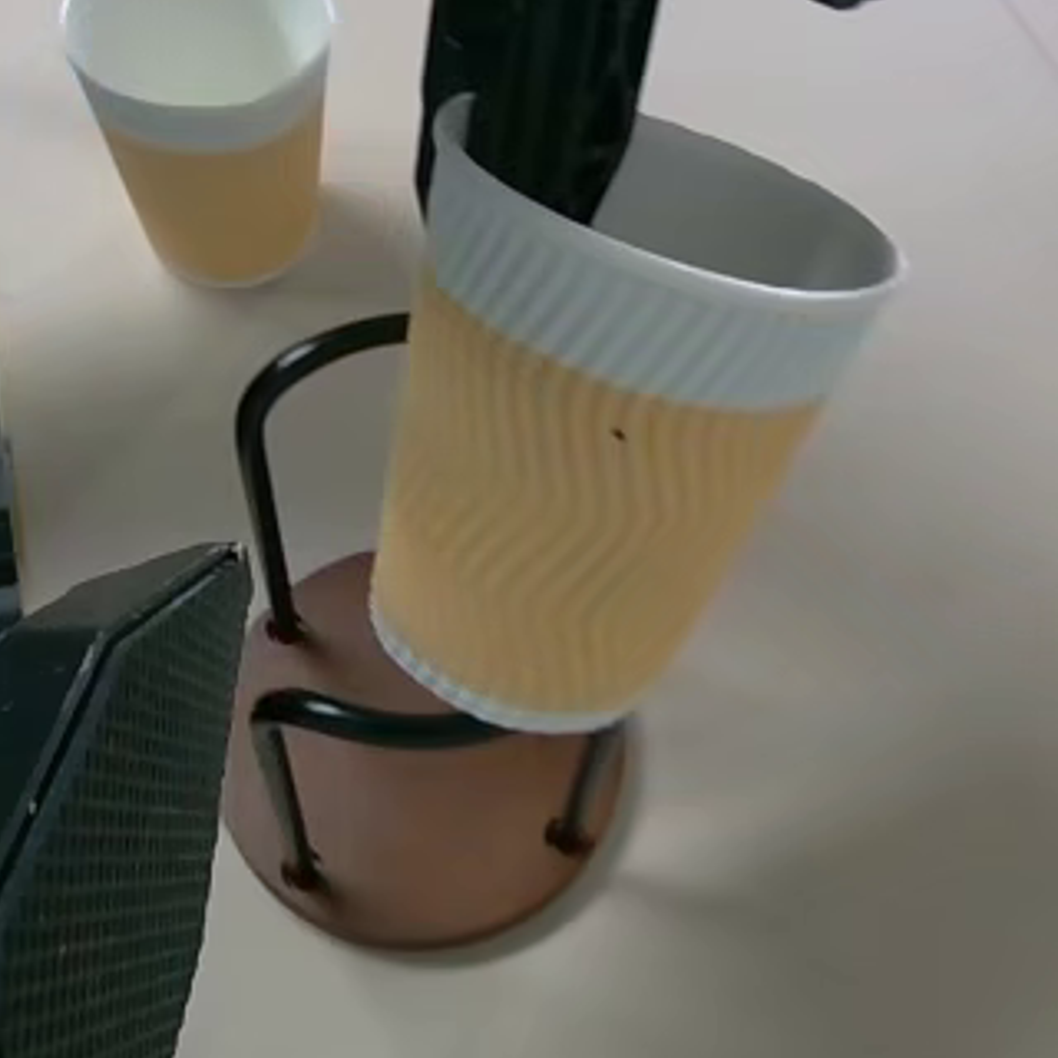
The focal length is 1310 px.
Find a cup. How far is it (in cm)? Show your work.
Location: (193, 31)
Endpoints: (94, 109), (322, 109)
Apparent size = 322 - 94 = 228 px
Actual size ~ 6.1 cm
Distance from the camera = focal length * actual size / apparent size = 1310 * 6.1 / 228 = 35.0 cm
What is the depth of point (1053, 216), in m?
0.464
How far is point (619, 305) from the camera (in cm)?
17.0
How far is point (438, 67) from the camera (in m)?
0.200
